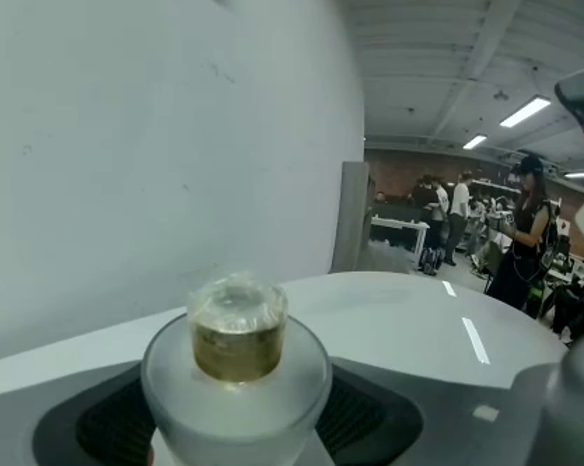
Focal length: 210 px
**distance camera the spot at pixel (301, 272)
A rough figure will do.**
Maybe 0.80 m.

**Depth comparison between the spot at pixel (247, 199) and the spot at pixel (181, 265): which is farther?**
The spot at pixel (247, 199) sits farther back.

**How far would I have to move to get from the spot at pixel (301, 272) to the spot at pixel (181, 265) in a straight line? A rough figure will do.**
Looks like 0.57 m.

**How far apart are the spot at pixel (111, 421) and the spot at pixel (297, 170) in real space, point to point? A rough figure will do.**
Best guess: 0.65 m.

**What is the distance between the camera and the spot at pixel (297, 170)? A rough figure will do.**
I'd say 0.63 m.

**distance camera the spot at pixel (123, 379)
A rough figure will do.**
Estimated at 0.06 m.

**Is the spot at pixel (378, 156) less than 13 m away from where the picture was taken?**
yes

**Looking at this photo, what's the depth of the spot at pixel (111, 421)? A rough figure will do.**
Estimated at 0.04 m.

